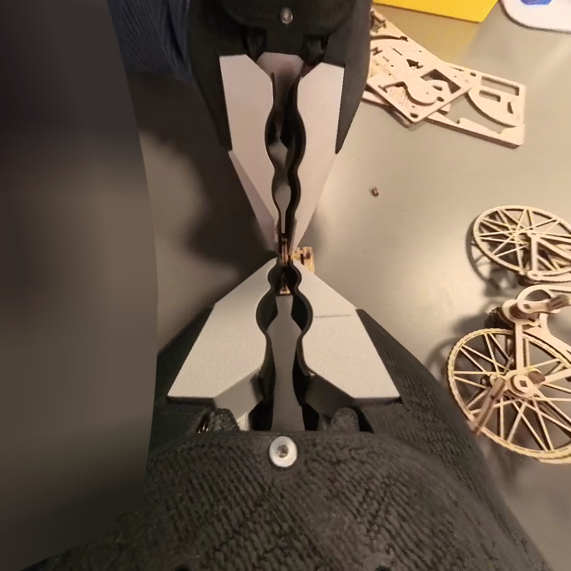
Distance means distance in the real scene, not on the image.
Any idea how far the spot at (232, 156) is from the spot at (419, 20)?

About 33.7 centimeters, straight-line.

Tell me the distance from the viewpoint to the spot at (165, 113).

About 21.2 centimeters from the camera.

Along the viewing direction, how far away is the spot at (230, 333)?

Somewhere near 8.5 centimeters.

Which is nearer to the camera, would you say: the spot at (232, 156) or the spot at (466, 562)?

The closer one is the spot at (466, 562).

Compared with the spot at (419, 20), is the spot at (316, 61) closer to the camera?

Yep

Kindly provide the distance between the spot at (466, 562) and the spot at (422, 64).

roughly 35.7 centimeters

